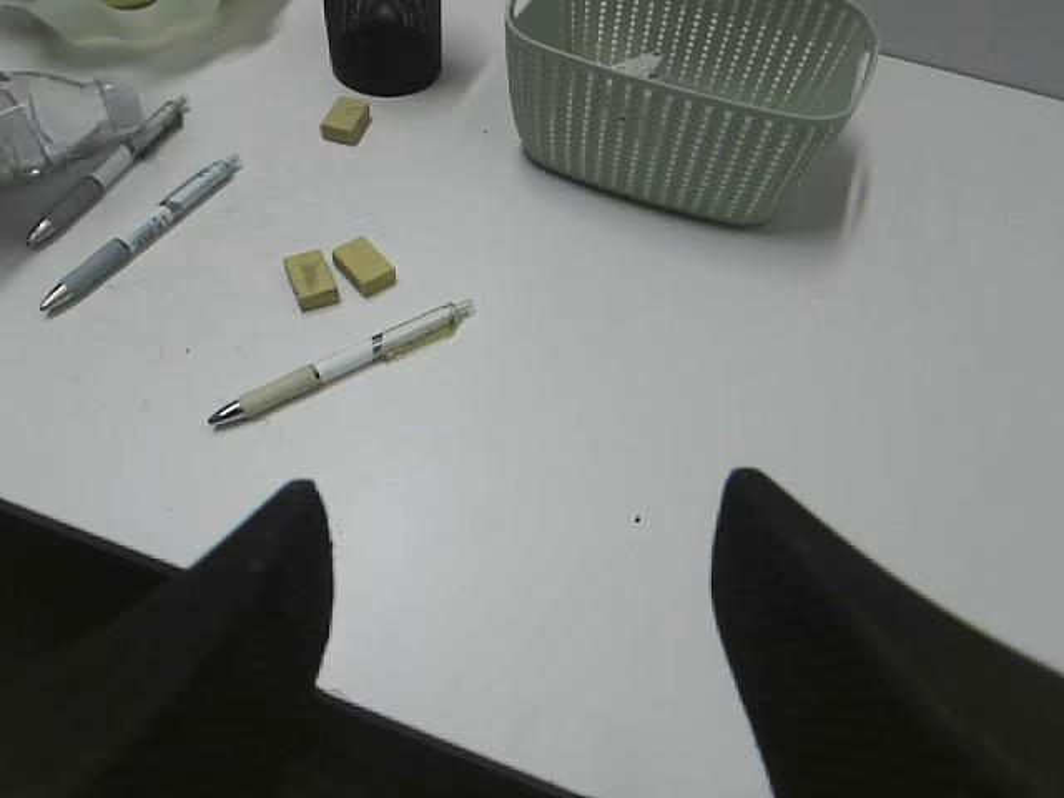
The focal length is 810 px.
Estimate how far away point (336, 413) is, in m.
0.40
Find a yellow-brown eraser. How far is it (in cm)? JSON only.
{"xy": [359, 261], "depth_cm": 45.1}
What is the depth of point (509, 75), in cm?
49.0
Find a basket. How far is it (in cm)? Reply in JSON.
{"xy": [689, 107], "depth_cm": 43.9}
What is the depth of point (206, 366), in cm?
41.4
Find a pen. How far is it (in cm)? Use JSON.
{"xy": [434, 325], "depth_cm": 43.6}
